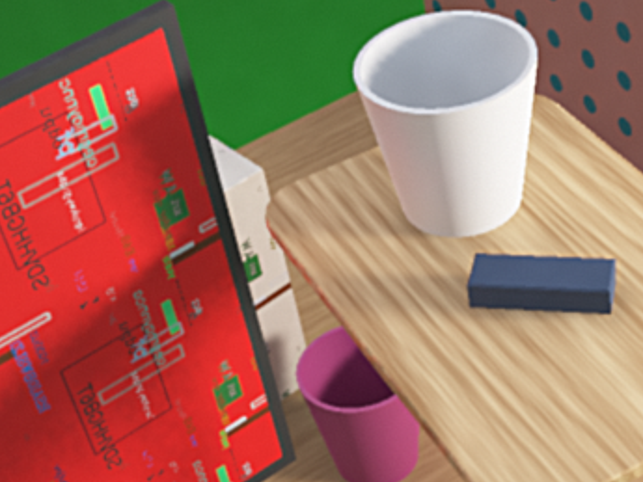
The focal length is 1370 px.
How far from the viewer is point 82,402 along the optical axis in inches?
28.13

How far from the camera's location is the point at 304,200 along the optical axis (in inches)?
27.37

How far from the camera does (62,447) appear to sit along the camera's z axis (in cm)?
72.0

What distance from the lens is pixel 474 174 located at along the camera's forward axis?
62.2cm

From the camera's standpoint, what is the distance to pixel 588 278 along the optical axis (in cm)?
59.5

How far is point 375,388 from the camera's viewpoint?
951 millimetres

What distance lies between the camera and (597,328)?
1.938 feet

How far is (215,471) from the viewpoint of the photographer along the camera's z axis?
0.799 meters

